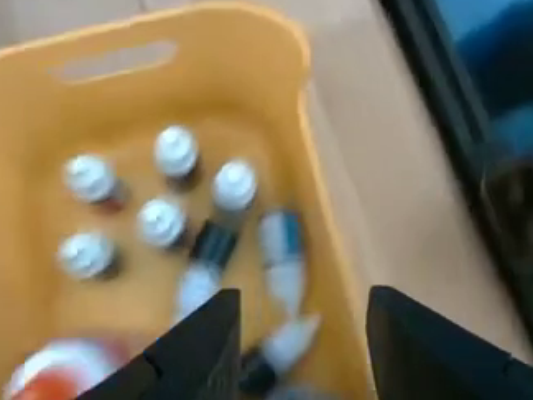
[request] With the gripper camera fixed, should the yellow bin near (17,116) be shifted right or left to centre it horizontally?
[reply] Right
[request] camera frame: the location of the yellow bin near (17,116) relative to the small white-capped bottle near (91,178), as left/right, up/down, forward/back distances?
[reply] Left by 3.0 cm / up by 2.6 cm / back by 0.1 cm
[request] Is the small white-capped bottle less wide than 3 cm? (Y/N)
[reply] Y
